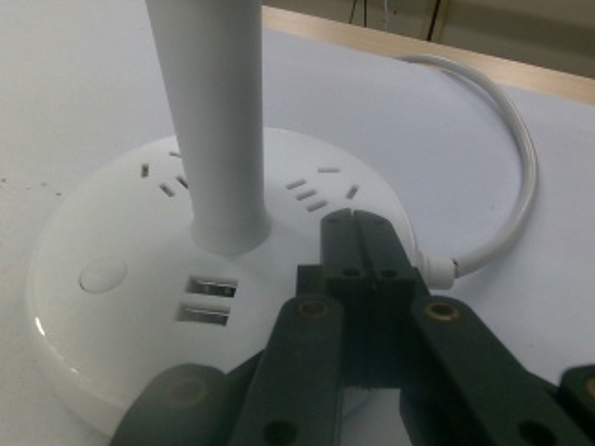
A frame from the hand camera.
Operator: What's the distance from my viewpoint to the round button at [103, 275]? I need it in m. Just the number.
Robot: 0.109
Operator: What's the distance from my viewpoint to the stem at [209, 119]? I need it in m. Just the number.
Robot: 0.090
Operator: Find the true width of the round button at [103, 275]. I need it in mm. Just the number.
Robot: 12
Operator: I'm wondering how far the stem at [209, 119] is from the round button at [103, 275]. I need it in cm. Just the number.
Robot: 5.4
